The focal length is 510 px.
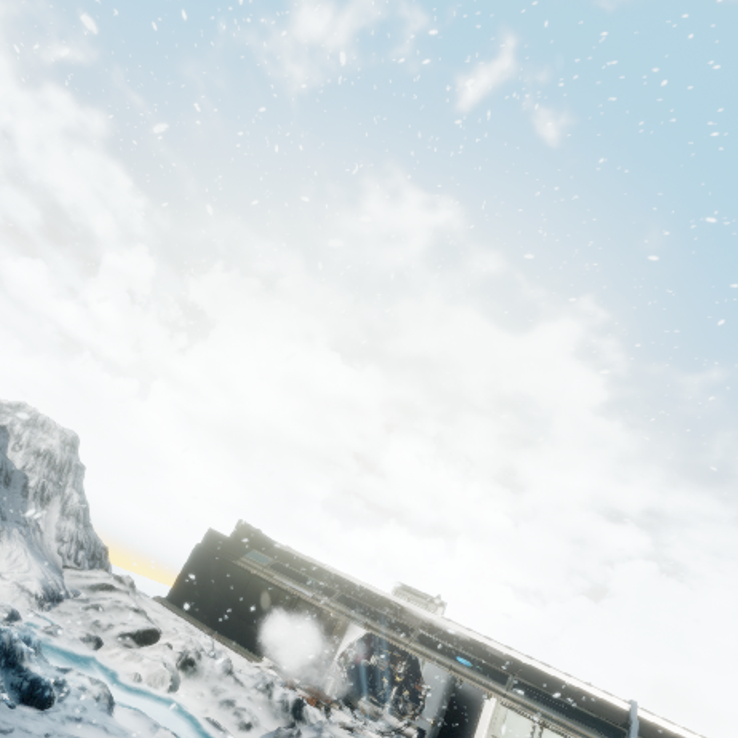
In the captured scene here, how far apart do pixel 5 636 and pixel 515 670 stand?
16863 mm

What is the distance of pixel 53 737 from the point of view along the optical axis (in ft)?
25.1

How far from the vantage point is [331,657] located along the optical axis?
18325mm

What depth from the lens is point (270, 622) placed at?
20013 mm

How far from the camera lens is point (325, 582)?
2250 cm

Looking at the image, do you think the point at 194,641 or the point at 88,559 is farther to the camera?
the point at 88,559

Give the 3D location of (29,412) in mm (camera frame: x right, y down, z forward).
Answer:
(-15261, 2060, 21684)

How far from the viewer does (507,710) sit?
16.2m

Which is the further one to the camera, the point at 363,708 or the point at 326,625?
the point at 363,708

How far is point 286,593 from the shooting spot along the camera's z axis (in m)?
20.5

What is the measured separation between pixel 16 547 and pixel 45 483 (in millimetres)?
4007

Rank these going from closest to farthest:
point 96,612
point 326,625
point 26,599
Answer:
point 26,599 → point 96,612 → point 326,625

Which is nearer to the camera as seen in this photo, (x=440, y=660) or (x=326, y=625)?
(x=440, y=660)

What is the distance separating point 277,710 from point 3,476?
13.6 metres

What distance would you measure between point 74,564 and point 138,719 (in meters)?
11.2

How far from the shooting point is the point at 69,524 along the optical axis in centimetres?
2012

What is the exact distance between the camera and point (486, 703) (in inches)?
653

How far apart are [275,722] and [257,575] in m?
7.73

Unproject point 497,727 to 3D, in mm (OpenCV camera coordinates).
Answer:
(4032, 11528, 16021)

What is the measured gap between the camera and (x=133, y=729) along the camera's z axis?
999 cm

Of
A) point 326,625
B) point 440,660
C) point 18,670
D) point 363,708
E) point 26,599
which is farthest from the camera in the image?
point 363,708

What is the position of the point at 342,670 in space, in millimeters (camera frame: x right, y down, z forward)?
(-1051, 11280, 18344)

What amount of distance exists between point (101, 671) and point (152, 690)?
1470mm
